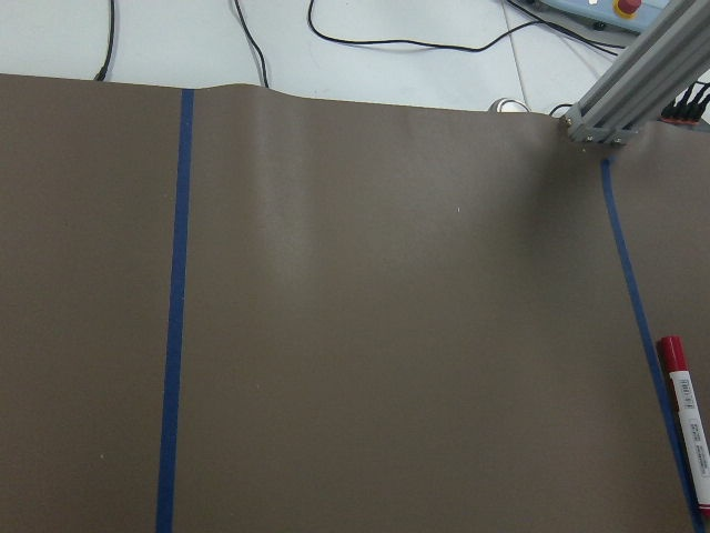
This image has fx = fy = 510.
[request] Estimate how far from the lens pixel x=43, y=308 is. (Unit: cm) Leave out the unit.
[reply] 36.4
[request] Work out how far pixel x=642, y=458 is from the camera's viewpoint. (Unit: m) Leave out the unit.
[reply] 0.416
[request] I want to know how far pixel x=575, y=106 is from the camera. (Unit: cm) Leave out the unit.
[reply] 50.9
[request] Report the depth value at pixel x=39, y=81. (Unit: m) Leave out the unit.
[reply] 0.426
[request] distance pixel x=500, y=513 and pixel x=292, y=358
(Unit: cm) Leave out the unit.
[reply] 19.1
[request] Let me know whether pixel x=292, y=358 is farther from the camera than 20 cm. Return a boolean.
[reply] true
